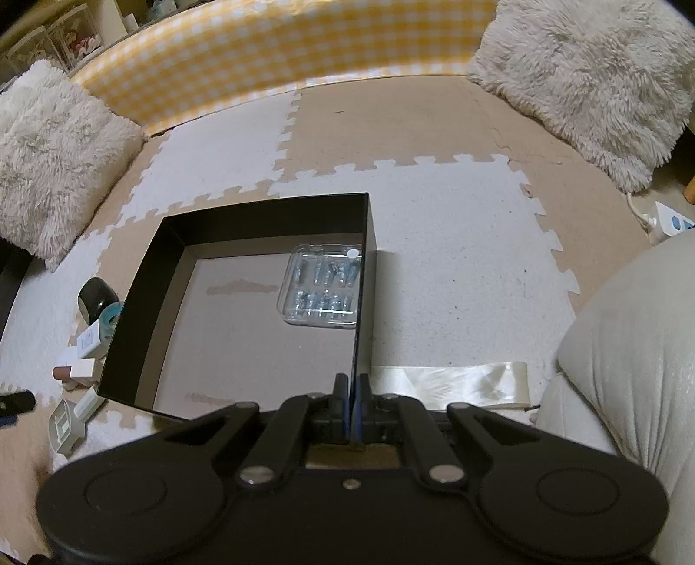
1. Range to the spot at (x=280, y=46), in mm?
419 mm.
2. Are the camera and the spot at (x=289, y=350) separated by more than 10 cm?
Yep.
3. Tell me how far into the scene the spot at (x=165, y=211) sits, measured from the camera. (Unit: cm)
38.4 cm.
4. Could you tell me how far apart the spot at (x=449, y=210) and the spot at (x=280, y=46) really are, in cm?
43.0 cm.
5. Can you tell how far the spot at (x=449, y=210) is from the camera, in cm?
30.3 cm.
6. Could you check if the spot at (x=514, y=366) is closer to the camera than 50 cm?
Yep.
